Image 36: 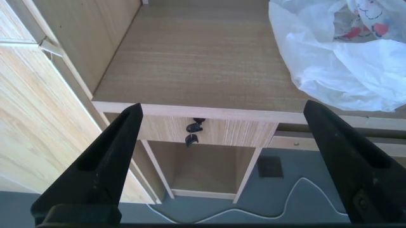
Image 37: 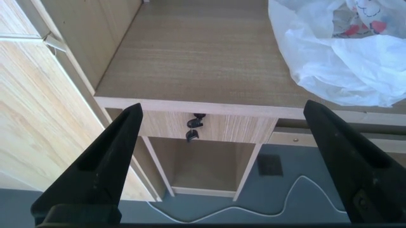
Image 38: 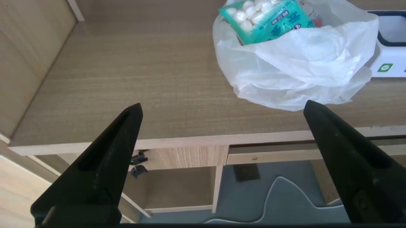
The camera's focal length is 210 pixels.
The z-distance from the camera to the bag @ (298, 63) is 22 cm.
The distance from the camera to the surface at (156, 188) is 76 cm.
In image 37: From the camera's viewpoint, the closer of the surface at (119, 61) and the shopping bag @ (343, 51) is the shopping bag @ (343, 51).
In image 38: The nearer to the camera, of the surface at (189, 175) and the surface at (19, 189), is the surface at (19, 189).
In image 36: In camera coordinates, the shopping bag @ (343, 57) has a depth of 26 cm.
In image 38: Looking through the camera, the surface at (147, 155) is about 33 cm away.
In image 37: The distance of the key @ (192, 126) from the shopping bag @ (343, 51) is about 24 cm.
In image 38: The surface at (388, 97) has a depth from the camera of 32 cm.
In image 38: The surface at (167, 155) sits 34 cm from the camera.
